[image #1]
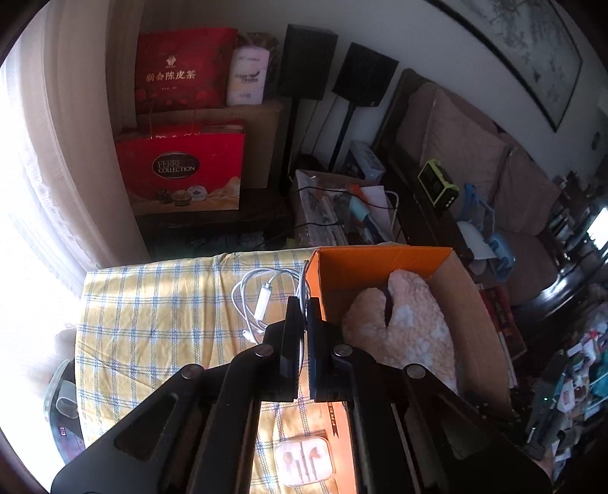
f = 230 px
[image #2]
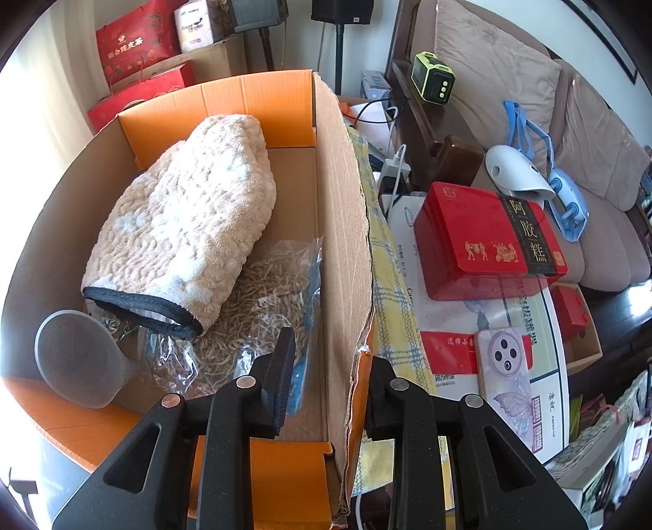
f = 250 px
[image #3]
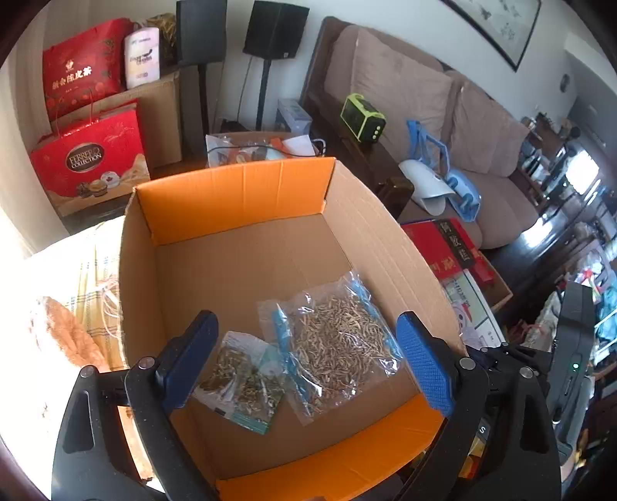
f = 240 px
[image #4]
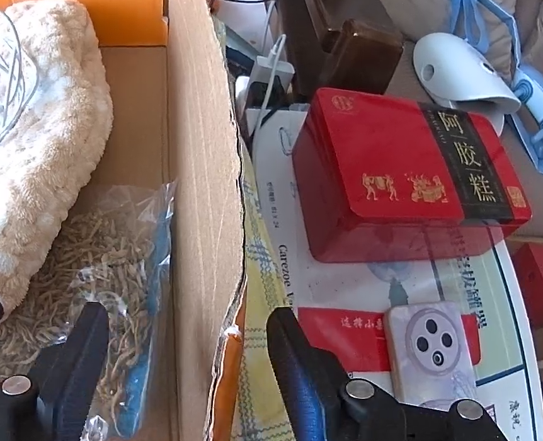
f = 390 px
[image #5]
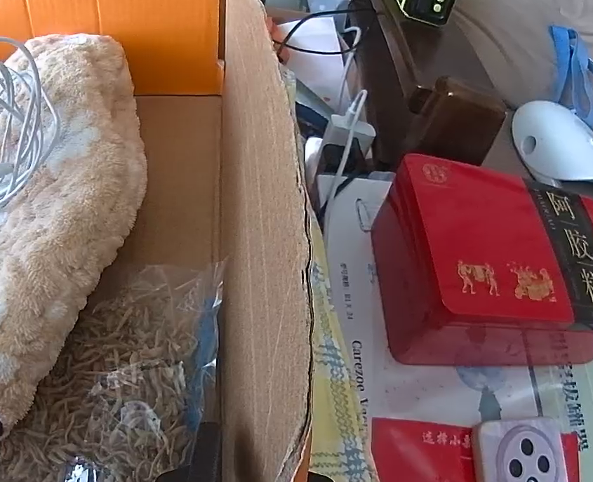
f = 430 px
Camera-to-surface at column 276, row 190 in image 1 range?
72.4 centimeters or so.
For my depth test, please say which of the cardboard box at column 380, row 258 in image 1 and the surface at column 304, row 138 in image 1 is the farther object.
The surface at column 304, row 138 in image 1, I'd say.
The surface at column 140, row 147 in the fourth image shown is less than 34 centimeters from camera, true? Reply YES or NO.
YES.
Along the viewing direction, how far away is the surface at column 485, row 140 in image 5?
The surface at column 485, row 140 in image 5 sits about 38.1 centimeters away.
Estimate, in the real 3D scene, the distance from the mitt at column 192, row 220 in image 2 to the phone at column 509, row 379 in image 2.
It comes to 34.0 centimeters.
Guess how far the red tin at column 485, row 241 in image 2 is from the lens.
Around 21.6 centimeters.
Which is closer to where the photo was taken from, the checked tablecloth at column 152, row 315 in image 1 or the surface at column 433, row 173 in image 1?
The closer one is the checked tablecloth at column 152, row 315 in image 1.
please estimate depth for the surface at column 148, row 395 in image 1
Estimated at 18.5 centimeters.
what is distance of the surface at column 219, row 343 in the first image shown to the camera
That's 25.2 centimeters.
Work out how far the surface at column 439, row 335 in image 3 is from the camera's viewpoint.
I'd estimate 19.5 centimeters.
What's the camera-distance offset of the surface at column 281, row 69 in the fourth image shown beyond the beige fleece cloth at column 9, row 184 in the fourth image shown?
My estimate is 34.1 centimeters.
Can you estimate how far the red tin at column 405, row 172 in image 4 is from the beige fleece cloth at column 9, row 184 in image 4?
It's about 24.6 centimeters.
